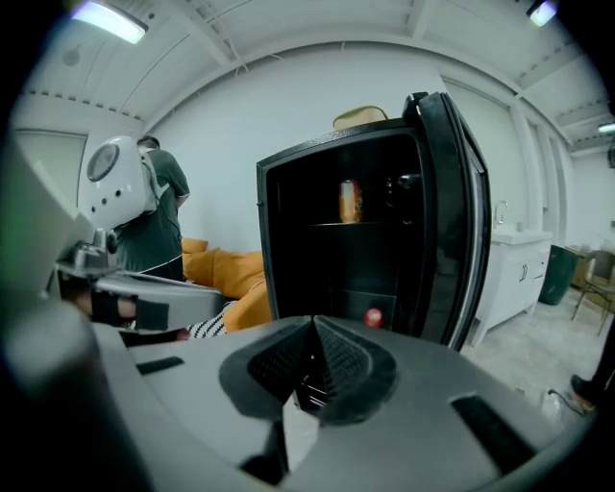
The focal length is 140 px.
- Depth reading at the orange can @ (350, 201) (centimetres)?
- 34.2 cm
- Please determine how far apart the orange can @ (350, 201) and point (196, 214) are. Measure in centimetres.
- 156.1 cm
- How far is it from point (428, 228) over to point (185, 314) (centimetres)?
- 27.7 cm
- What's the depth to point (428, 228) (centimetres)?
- 16.9 cm
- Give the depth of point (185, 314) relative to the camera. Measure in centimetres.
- 8.0 cm
